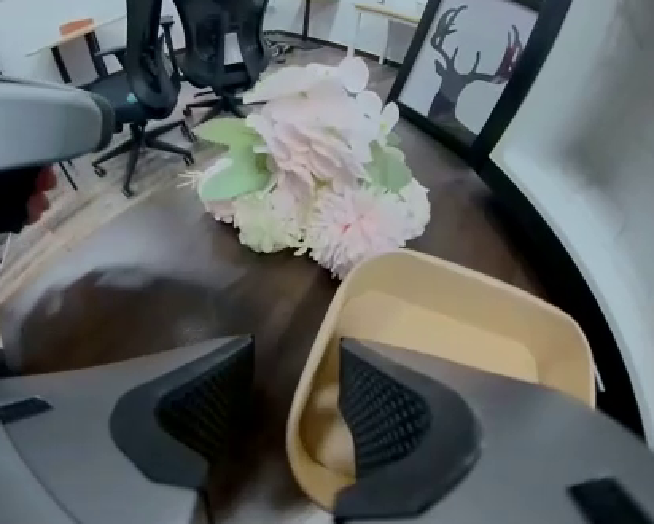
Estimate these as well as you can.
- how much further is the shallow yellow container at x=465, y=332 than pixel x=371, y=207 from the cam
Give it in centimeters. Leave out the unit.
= 2.1
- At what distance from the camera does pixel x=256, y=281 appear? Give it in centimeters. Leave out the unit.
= 14.6
